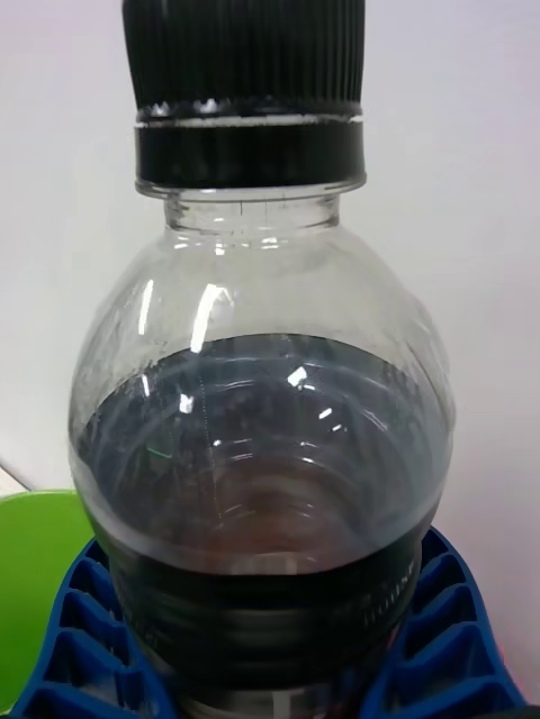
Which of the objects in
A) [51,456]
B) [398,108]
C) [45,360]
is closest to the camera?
[398,108]

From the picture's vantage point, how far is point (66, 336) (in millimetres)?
429

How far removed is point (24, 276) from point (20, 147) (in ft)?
0.384

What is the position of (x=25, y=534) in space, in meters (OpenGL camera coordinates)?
(-0.174, -0.125, -0.318)

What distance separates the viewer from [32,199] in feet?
1.219

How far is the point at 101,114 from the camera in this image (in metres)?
0.306

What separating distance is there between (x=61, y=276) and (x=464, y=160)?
33.1 centimetres

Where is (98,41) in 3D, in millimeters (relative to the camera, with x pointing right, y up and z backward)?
(-109, 212, -286)

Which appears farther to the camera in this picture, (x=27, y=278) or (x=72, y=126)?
(x=27, y=278)

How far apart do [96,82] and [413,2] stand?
8.16 inches

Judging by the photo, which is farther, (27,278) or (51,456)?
(51,456)

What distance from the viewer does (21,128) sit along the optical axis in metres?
0.347

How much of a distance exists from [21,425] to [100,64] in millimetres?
419

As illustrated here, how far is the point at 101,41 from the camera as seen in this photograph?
286mm

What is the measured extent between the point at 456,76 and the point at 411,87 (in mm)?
20

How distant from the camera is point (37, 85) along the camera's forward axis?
32.0cm

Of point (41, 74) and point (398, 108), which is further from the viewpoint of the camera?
point (41, 74)

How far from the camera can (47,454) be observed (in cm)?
54.8

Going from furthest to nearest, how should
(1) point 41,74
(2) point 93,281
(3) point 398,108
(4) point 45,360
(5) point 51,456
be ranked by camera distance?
(5) point 51,456 → (4) point 45,360 → (2) point 93,281 → (1) point 41,74 → (3) point 398,108

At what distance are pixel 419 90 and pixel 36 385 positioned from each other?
46.0 centimetres

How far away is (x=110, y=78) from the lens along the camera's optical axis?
29.4cm

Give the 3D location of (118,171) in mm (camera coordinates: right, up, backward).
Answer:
(-107, 141, -322)

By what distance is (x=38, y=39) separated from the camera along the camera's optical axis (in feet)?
1.002
